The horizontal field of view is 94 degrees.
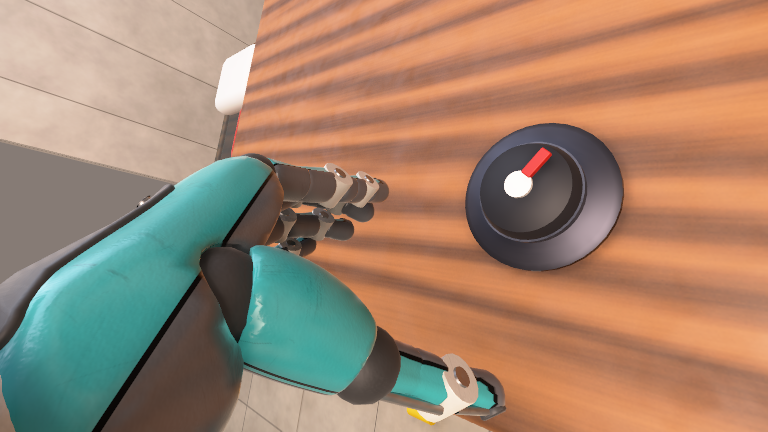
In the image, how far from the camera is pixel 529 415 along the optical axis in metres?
0.26

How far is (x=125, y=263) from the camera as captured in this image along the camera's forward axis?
47 mm

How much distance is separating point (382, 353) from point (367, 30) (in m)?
0.49

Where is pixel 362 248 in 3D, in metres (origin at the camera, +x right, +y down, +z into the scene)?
(-0.024, 0.037, 0.406)

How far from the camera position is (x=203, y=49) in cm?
175.4

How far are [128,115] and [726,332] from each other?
1.91 m

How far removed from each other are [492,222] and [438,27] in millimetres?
244

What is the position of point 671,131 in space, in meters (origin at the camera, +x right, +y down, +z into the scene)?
(0.193, -0.057, 0.241)

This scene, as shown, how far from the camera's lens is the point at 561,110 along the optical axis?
29.1 centimetres

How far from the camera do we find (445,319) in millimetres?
322

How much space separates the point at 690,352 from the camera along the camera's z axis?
21.4 centimetres

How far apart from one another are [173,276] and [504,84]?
1.111 feet

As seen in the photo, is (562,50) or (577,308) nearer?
(577,308)

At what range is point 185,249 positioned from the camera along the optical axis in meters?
0.05

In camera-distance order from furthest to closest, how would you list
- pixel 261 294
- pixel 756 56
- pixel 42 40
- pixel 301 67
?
pixel 42 40
pixel 301 67
pixel 756 56
pixel 261 294

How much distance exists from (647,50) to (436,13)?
8.73 inches

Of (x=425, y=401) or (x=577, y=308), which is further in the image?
(x=577, y=308)

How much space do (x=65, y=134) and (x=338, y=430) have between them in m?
1.53

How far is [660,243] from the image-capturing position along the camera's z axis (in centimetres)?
23.3

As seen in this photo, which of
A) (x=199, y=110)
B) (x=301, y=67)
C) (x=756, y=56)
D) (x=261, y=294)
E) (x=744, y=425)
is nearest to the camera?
(x=261, y=294)

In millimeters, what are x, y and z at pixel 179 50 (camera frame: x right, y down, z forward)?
(-952, -771, 1675)

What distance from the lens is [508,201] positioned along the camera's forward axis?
267mm
